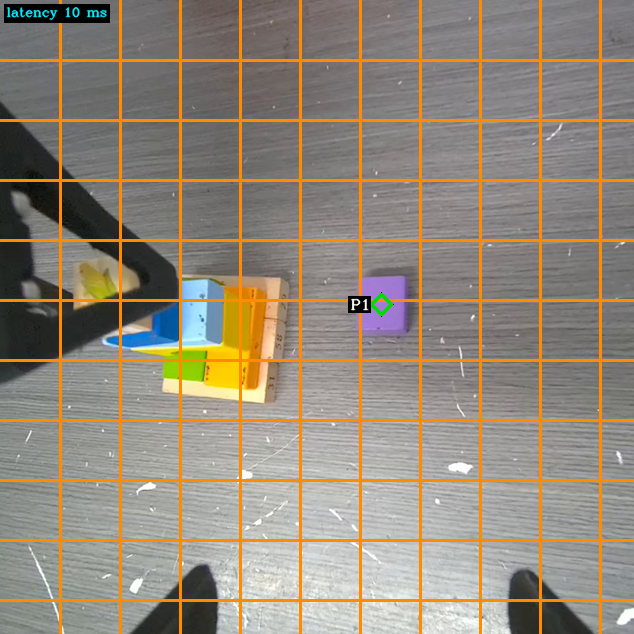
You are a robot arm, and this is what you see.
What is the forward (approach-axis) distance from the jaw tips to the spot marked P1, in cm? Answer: 16.1
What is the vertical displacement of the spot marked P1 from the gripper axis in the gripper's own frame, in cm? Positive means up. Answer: 1.0
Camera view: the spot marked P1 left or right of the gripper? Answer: right
